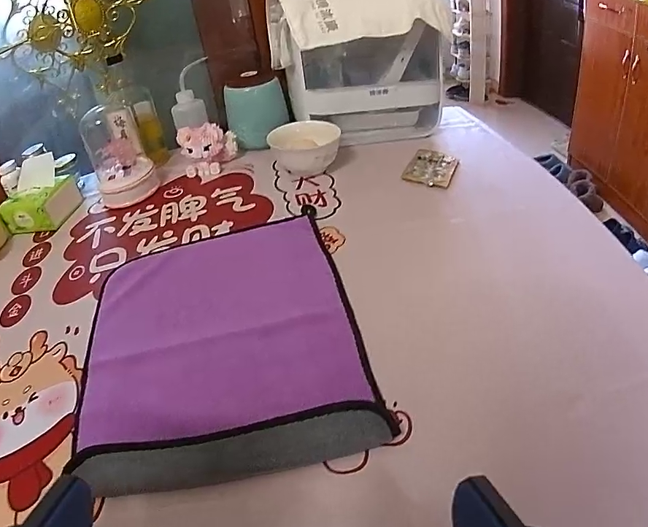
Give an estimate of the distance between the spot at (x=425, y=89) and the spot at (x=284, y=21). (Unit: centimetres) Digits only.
26.1
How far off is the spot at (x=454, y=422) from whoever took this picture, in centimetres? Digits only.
35.8
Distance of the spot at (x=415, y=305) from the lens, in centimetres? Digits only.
46.8
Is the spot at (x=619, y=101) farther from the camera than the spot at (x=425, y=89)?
yes
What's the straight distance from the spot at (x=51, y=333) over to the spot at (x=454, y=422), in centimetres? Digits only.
47.3
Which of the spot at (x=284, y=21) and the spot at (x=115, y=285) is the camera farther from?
spot at (x=284, y=21)
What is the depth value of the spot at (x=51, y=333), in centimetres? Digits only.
47.7
